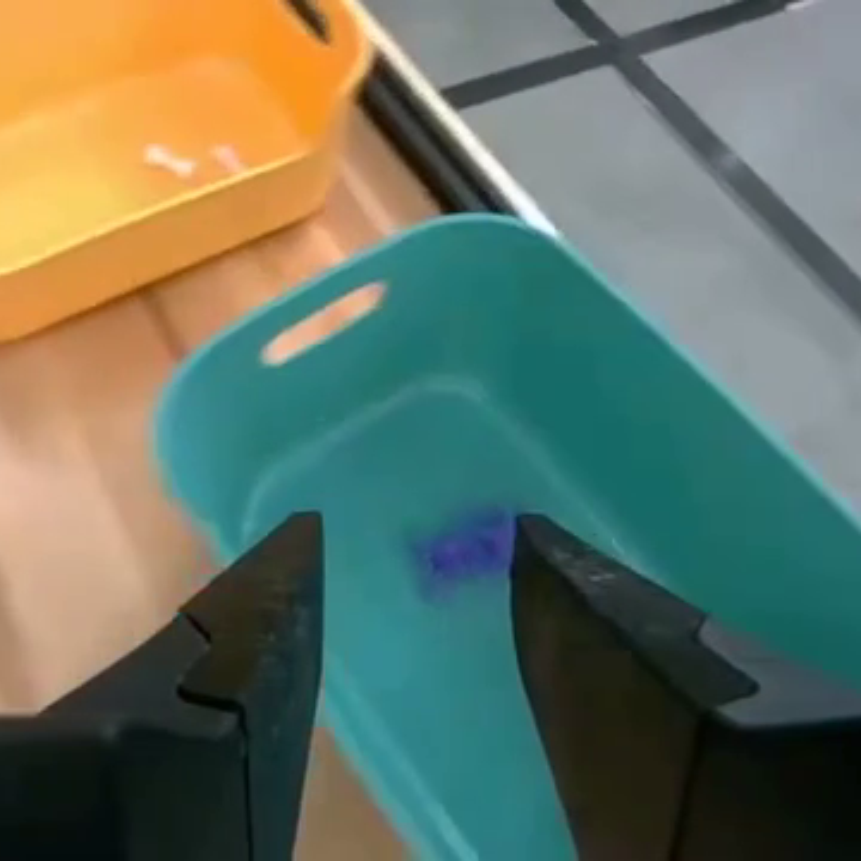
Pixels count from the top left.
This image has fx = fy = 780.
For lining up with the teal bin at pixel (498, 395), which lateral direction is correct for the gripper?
right
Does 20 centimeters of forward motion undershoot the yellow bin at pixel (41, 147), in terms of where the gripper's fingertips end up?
Yep
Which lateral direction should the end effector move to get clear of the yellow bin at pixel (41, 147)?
right
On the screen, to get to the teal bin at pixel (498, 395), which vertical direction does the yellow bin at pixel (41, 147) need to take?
down
